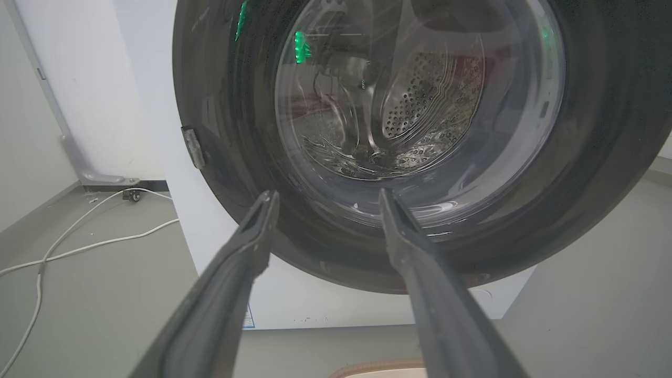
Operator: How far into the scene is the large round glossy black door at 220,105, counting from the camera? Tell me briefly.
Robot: About 28 cm.
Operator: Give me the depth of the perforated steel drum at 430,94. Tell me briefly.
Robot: Roughly 36 cm from the viewpoint.
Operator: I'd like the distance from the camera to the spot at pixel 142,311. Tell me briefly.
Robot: About 60 cm.
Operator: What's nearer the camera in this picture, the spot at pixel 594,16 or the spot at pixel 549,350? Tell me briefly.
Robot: Going with the spot at pixel 594,16.
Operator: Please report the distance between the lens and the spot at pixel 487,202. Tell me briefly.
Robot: The depth is 37 cm.
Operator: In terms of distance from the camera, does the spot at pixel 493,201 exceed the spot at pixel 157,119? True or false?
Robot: True.
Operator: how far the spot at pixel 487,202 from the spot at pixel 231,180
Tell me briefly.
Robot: The distance is about 35 cm.
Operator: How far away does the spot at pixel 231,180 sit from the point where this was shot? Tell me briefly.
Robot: Around 32 cm.
